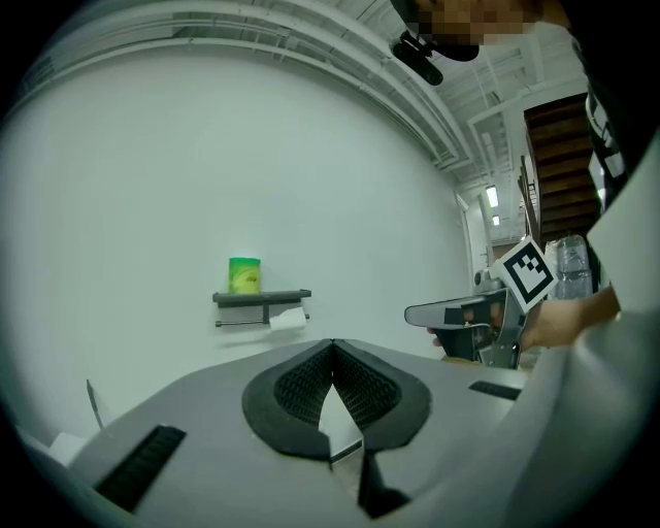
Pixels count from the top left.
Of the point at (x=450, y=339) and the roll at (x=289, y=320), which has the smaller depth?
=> the point at (x=450, y=339)
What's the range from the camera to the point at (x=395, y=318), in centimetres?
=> 88.4 centimetres
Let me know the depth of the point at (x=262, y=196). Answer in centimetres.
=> 54.0 centimetres
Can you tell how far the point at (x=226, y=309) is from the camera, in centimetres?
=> 44.4 centimetres
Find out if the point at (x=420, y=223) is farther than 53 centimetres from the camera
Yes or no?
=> yes
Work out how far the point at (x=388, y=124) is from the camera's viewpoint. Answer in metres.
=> 1.208 metres
